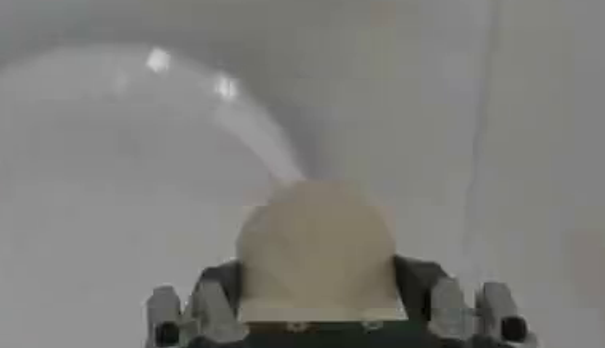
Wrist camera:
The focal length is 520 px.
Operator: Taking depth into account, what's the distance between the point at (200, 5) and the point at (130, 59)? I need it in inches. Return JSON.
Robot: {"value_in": 3.0}
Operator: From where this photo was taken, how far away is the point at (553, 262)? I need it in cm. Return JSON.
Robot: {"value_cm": 42.3}
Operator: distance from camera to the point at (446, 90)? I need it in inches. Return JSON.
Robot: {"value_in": 19.5}
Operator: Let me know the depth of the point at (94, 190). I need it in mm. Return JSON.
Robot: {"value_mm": 380}
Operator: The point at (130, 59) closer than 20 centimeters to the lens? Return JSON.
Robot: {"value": false}
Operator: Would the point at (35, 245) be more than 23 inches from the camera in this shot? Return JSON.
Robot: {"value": false}
